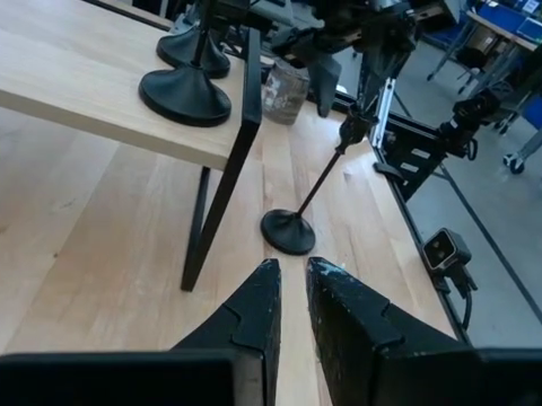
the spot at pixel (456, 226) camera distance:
2.570 m
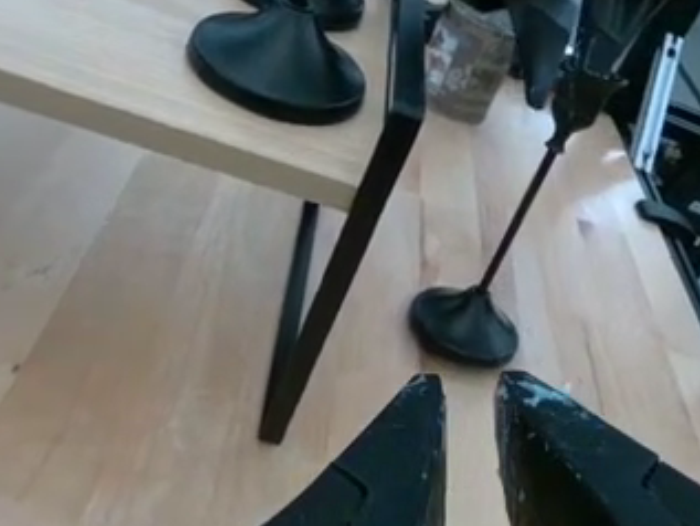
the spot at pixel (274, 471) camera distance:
0.318 m
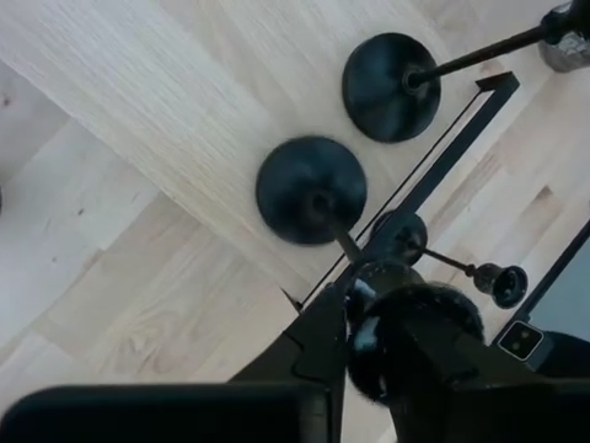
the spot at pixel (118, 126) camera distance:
0.221 m
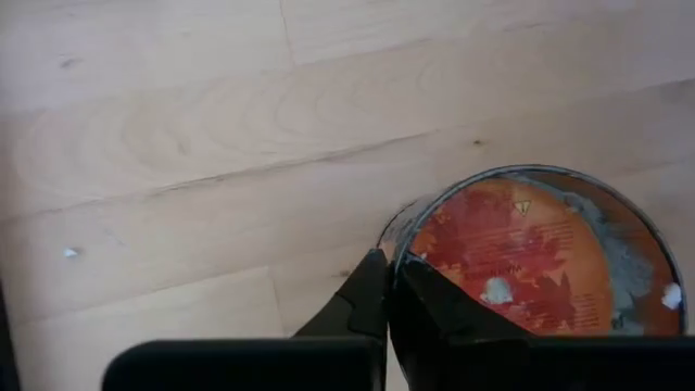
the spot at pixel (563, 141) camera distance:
0.191 m
